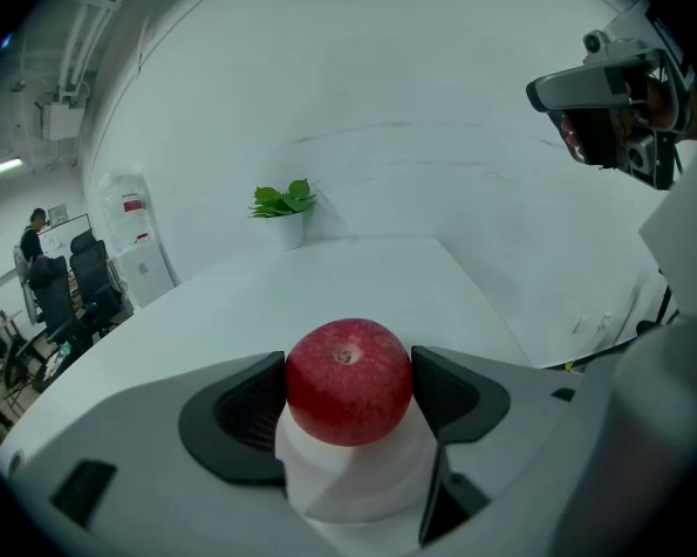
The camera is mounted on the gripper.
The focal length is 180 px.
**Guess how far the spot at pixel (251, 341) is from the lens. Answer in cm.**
Relative to the camera, the spot at pixel (251, 341) sits at a depth of 19.0 centimeters.

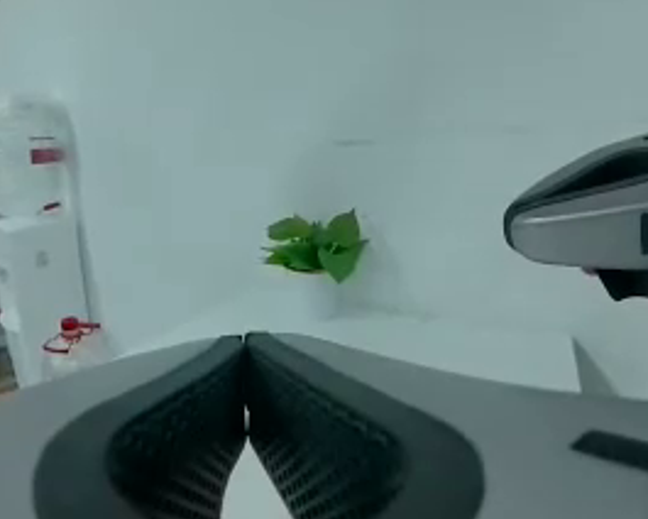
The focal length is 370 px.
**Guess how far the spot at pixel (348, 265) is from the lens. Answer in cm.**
Relative to the camera, the spot at pixel (348, 265) sits at a depth of 59.9 centimeters.

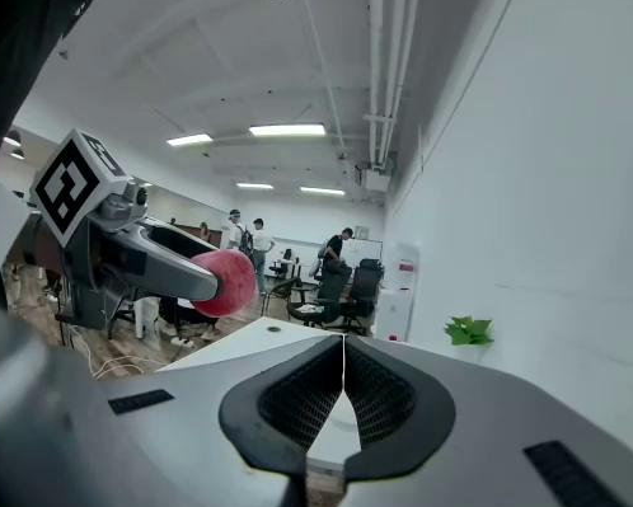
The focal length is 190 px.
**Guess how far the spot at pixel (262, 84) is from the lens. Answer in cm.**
Relative to the camera, the spot at pixel (262, 84) sits at a depth of 244.1 centimeters.

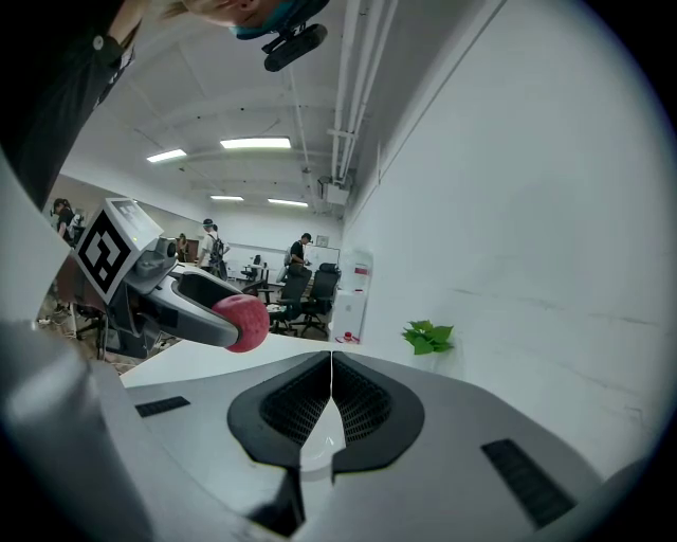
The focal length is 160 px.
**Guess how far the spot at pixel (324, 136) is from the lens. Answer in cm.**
Relative to the camera, the spot at pixel (324, 136) sits at a depth of 252.8 centimeters.

